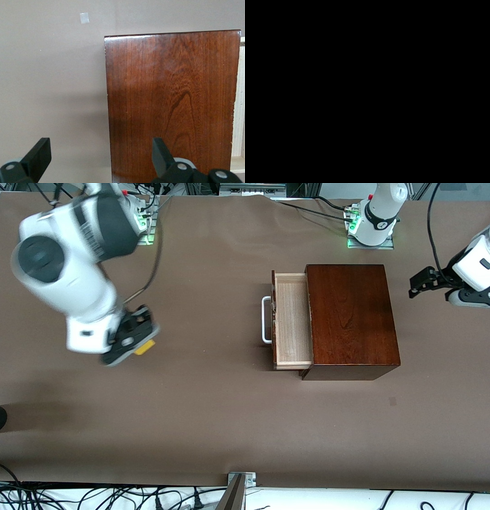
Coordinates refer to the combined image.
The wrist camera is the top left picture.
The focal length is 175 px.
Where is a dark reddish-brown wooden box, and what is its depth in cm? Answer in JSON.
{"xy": [171, 104], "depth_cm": 34.4}
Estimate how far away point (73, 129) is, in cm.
58.1
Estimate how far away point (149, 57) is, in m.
0.329
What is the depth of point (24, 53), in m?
0.538
